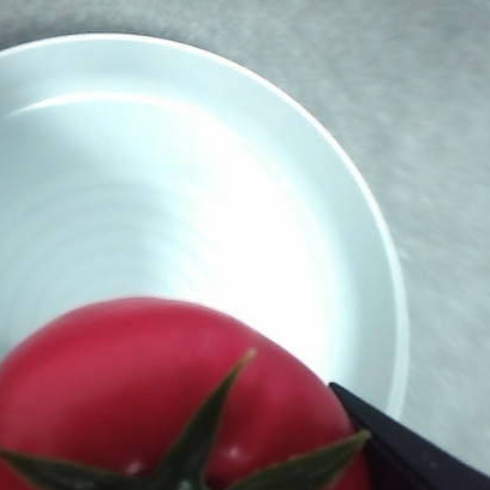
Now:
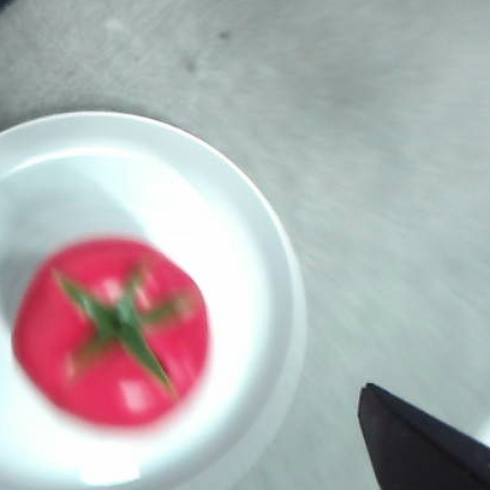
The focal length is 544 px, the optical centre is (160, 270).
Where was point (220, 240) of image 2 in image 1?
[285, 225]
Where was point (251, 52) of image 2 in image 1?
out of view
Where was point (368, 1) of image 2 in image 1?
out of view
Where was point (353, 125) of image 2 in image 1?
[466, 64]
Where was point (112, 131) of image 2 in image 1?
[136, 65]
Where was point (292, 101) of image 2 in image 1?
[386, 28]
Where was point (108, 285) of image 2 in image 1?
moved
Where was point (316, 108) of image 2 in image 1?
[418, 39]
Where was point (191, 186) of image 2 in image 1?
[247, 148]
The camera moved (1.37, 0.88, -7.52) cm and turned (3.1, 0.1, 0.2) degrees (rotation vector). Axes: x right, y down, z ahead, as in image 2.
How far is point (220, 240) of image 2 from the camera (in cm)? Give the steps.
Match in image 1: (285, 225)
Lens distortion: small
Without the rotation = (285, 225) rotated by (-3.1, -0.1, -0.2) degrees = (284, 254)
Shift in x = 284 - 220 = 64 px
Pixels from centre = 284 - 160 = 124 px
Depth = (focal length × move right - pixels from centre × move ahead) / shift = (544 × 1.37 - 124 × (-7.52)) / 64 = (745.28 - (-932.48)) / 64 = 1677.76 / 64 = 26.2 cm
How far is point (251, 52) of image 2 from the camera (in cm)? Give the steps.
Match in image 1: out of view, so can't triangulate
Depth ≈ 27.3 cm
